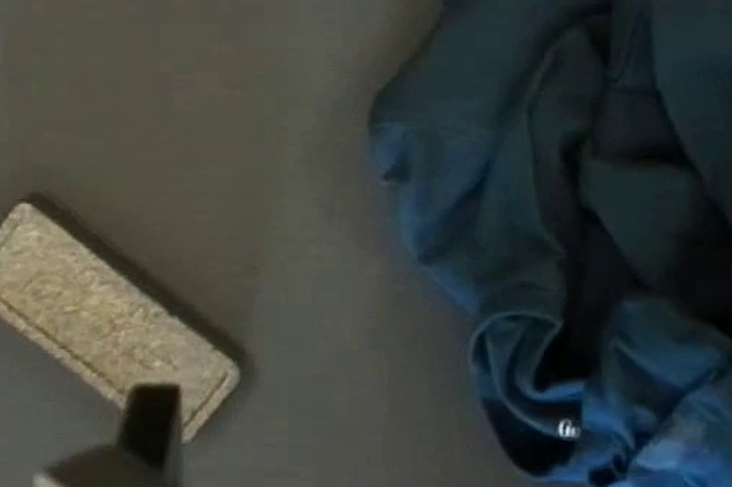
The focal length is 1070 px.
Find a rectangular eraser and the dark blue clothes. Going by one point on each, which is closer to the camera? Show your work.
Rectangular eraser: at (104, 314), depth: about 48.8 cm
Dark blue clothes: at (686, 137), depth: about 41.7 cm
Compare the depths: 41.7 < 48.8
Closer: dark blue clothes
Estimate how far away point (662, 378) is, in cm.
39.9
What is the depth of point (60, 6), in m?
0.49
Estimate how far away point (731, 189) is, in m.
0.41
